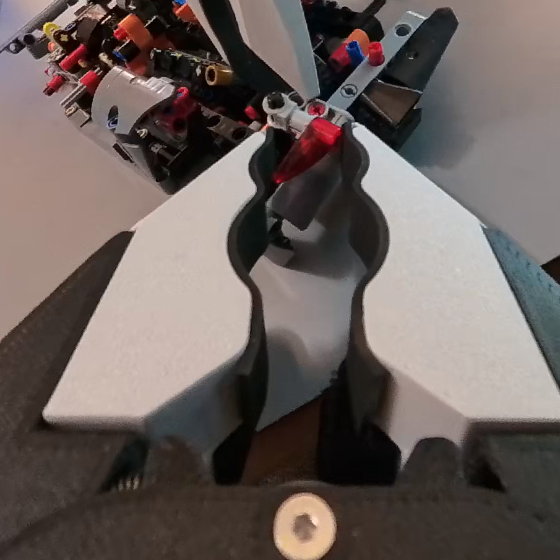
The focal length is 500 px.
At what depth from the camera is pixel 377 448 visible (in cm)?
13.7

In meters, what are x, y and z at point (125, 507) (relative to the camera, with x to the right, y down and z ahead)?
(-0.015, 0.022, 0.057)

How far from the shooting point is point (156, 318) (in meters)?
0.080

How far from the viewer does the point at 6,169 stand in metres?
0.281

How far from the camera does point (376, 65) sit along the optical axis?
0.497ft

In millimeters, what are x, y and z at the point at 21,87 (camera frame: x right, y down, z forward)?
(-175, -135, 332)

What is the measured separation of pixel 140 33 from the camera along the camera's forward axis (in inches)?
7.90

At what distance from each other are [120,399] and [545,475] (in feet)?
0.172

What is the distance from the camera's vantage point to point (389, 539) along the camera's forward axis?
5.4 cm

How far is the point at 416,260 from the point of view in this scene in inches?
3.41

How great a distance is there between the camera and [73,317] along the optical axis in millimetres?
81

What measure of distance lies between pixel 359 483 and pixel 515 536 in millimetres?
88

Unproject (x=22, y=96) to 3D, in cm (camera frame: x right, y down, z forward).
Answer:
(-17.0, -12.5, 32.3)

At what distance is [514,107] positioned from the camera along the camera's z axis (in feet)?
0.517
